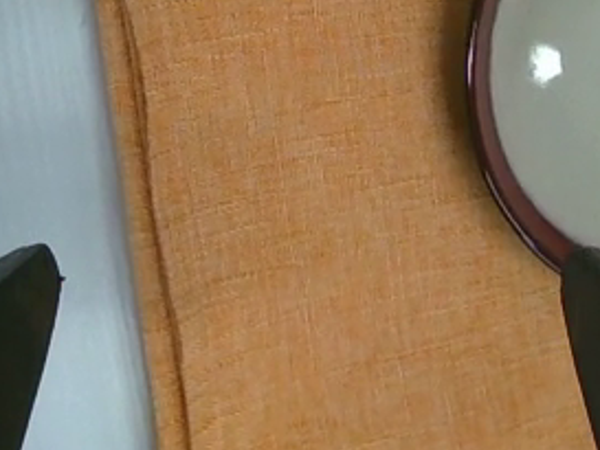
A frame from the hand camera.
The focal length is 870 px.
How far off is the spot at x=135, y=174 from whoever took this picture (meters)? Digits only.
0.305
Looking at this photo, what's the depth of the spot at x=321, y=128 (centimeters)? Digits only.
32.5
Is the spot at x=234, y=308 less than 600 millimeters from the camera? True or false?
true
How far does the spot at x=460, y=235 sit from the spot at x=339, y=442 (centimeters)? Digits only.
9.5
